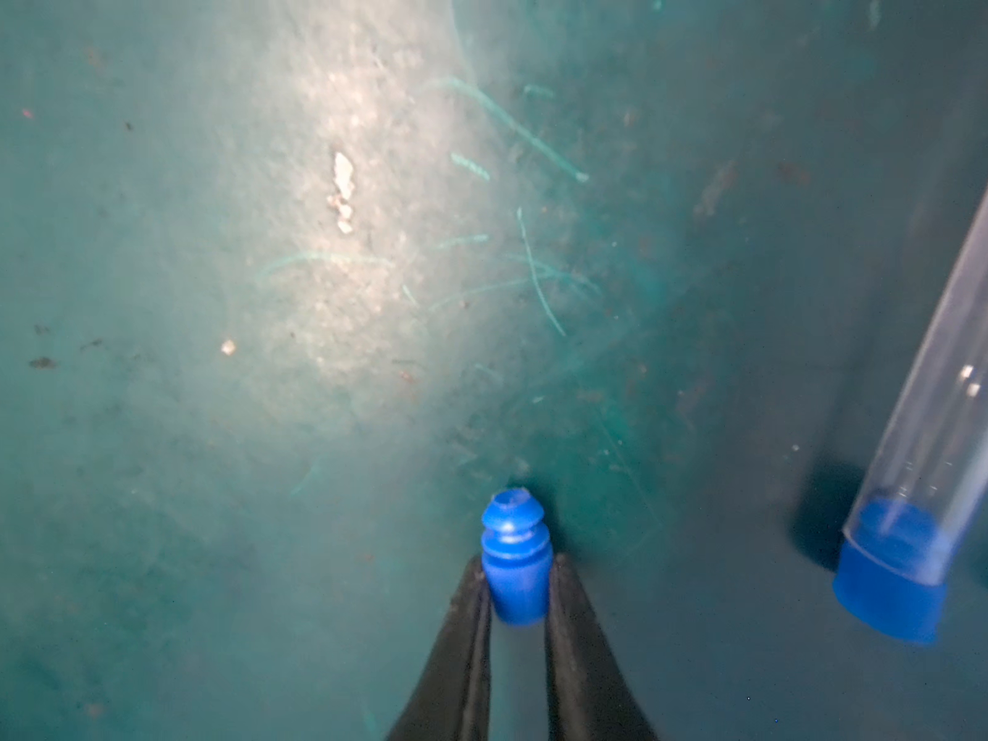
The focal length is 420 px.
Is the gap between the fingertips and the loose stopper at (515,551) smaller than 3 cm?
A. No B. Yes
B.
